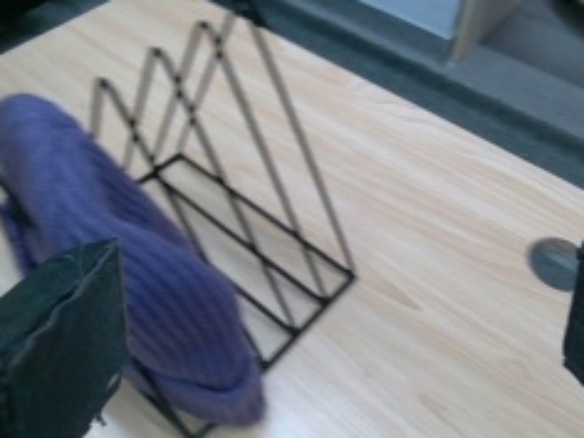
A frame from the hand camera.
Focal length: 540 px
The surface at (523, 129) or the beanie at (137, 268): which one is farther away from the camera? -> The surface at (523, 129)
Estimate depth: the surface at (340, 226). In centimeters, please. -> About 41.9 centimeters
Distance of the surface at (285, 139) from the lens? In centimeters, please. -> About 47.9 centimeters
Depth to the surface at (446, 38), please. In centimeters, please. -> About 148.9 centimeters
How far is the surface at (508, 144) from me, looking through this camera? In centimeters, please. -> About 133.2 centimeters
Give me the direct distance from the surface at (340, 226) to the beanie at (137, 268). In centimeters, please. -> About 22.5 centimeters
